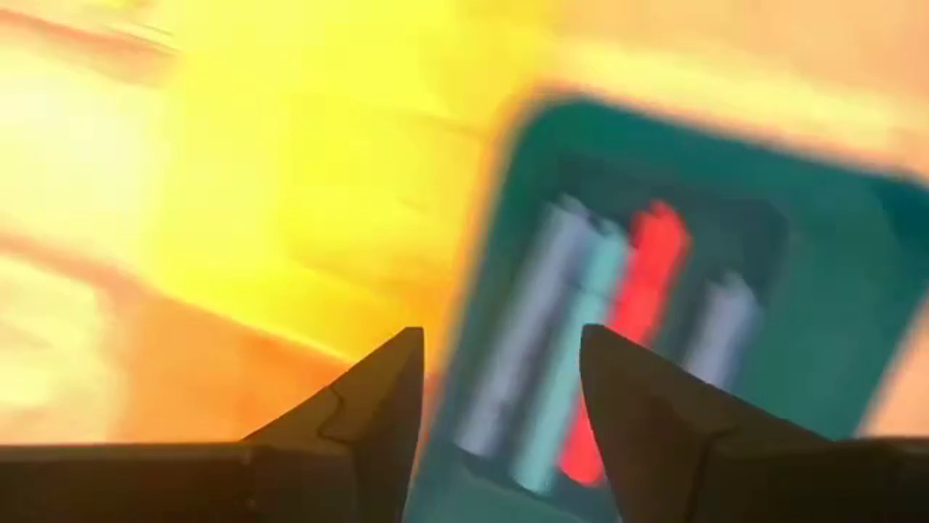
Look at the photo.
The gripper lines up with the blue marker at pixel (556, 400) by moving to the right.
The way the blue marker at pixel (556, 400) must go, vertically in the frame, to land at the red marker at pixel (659, 233) is up.
The red marker at pixel (659, 233) is out of line with the gripper, and to fix that it must be moved in the image to the left.
